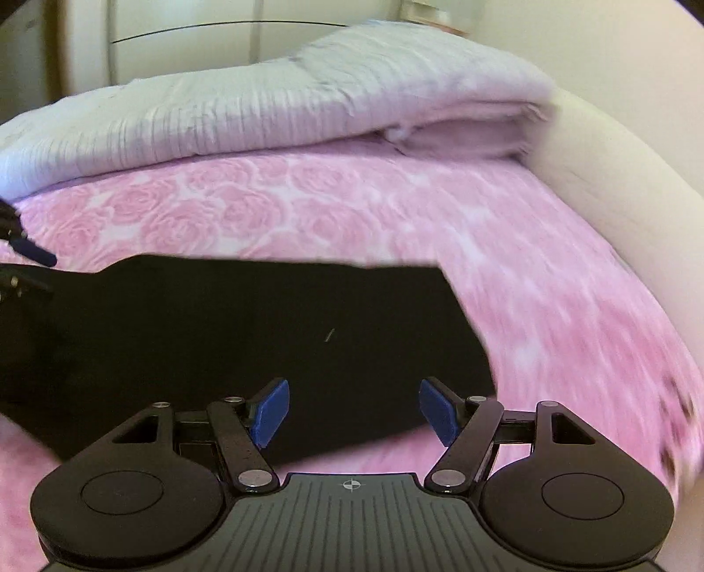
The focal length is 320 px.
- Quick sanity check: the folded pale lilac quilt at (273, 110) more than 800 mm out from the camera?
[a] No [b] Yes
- [a] No
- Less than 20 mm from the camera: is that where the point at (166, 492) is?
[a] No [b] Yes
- [a] No
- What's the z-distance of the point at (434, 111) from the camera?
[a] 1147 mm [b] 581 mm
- [b] 581 mm
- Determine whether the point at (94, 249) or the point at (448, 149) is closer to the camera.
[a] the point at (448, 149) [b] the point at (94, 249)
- [b] the point at (94, 249)
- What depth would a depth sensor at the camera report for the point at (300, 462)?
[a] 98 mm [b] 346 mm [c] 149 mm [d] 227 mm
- [d] 227 mm
